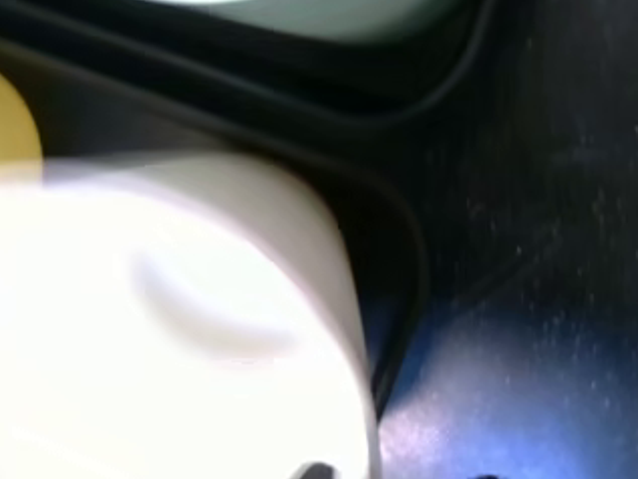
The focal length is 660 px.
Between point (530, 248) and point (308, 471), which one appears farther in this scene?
point (530, 248)

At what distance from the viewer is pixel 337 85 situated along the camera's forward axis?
158 millimetres

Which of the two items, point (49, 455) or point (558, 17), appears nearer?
point (49, 455)

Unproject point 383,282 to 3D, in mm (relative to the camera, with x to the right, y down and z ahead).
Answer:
(16, 11, 159)

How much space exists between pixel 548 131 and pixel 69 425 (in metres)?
0.113

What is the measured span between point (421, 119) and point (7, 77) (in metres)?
0.110

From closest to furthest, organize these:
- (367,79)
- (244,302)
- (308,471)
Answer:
1. (308,471)
2. (244,302)
3. (367,79)

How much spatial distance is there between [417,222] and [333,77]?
3.9 centimetres

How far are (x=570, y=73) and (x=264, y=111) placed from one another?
7.2 cm

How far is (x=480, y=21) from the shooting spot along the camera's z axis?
14.7 cm

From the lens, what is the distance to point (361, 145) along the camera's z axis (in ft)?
0.516

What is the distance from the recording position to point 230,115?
16.7cm

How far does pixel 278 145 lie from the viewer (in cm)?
16.4

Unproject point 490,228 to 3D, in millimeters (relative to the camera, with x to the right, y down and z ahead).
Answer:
(40, -3, 150)

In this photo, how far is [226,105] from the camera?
0.167 meters

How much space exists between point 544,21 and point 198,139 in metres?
0.087

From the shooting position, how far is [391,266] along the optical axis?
0.520ft

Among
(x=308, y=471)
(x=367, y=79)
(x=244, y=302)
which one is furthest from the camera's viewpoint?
(x=367, y=79)

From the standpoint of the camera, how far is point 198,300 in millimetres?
134

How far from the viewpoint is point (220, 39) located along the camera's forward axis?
16.6cm

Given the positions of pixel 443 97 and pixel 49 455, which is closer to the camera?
pixel 49 455

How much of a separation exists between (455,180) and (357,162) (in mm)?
24

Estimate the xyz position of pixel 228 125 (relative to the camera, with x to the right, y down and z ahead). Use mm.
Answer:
(-22, -28, 167)
